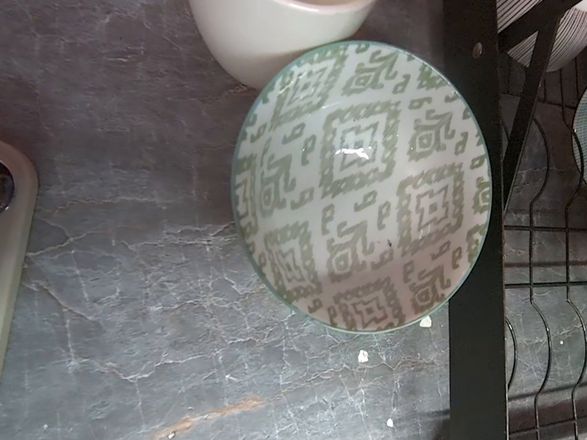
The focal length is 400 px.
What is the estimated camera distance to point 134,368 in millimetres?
219

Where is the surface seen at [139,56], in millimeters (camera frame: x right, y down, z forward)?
(-75, -78, 237)

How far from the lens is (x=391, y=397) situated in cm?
24.2

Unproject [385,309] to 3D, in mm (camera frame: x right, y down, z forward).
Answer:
(44, 40, 185)

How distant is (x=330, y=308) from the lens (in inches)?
7.07

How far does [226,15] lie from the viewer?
167 mm

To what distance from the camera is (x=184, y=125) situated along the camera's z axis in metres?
0.24

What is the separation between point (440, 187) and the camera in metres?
0.21

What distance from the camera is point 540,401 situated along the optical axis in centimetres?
26.4

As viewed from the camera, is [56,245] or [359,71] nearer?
[359,71]

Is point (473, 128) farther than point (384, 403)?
No

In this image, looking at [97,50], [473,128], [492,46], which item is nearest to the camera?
[473,128]

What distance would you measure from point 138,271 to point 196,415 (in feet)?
0.25

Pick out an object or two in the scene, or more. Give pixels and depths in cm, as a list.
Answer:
- dish rack [478, 385]: 19.6 cm
- green-patterned bowl [358, 183]: 22.1 cm

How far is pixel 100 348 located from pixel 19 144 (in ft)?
0.31

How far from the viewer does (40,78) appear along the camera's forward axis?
8.91 inches

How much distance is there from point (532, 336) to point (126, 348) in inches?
10.37

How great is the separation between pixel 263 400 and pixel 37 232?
13.2 cm
